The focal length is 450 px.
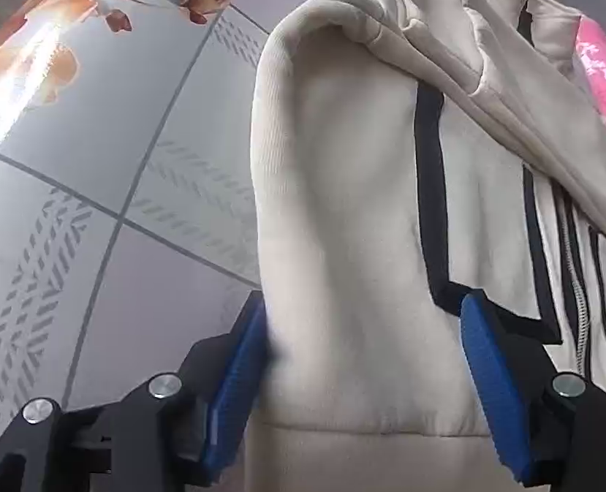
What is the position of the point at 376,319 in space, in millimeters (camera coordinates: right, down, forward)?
(24, 25, 150)

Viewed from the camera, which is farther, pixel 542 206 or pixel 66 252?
pixel 542 206

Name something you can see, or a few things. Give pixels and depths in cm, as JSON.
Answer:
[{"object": "jacket", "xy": [359, 237], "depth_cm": 15.9}, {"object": "grey floral bed sheet", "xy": [59, 179], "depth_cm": 10.7}]

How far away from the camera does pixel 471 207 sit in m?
0.215

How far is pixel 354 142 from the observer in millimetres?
175

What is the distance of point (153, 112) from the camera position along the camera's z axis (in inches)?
5.05

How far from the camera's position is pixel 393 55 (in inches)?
8.15

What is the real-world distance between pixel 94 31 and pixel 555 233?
0.299m

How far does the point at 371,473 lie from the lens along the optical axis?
12.4cm

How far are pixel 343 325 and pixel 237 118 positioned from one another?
0.076m

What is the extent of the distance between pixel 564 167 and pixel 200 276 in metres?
0.298

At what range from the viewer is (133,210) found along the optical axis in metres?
0.117

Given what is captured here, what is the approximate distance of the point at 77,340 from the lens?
9.8 cm

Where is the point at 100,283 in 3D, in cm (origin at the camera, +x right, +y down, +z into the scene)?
(-5.2, 1.0, 10.6)

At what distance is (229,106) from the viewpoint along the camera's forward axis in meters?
0.146

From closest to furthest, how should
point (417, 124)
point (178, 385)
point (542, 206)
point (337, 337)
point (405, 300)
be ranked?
1. point (178, 385)
2. point (337, 337)
3. point (405, 300)
4. point (417, 124)
5. point (542, 206)

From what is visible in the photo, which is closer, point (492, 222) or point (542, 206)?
point (492, 222)

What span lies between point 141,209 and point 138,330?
3.3 centimetres
